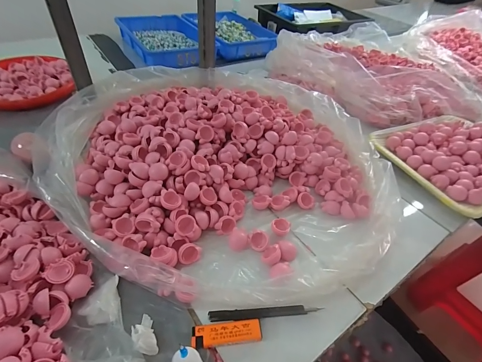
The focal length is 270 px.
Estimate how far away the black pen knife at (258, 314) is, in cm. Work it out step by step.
Edge pixels: (208, 317), (322, 309)
Real size across the view ≈ 14.1 cm
Size in the image = √((322 − 208)² + (317 − 309)²) = 114 px
Distance from the camera = focal length × real size ÷ size in the image = 270 × 14.1 ÷ 114 = 33.4 cm
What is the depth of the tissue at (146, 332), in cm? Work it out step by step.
Edge pixels: (144, 313), (152, 355)
Real size across the view ≈ 4.8 cm
Size in the image = √((152 − 144)² + (355 − 313)²) = 43 px
Distance from the camera = focal length × real size ÷ size in the image = 270 × 4.8 ÷ 43 = 30.1 cm
